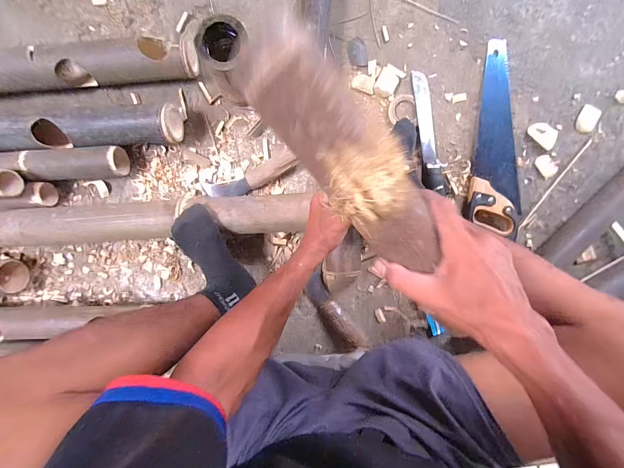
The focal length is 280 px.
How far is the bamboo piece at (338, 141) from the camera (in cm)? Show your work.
Edges: (250, 32), (437, 267)
True size ≈ 25.2 cm
Apparent size = √((437 − 250)² + (267 − 32)²) = 300 px
Depth = focal length × true size / apparent size = 280 × 25.2 / 300 = 23.5 cm
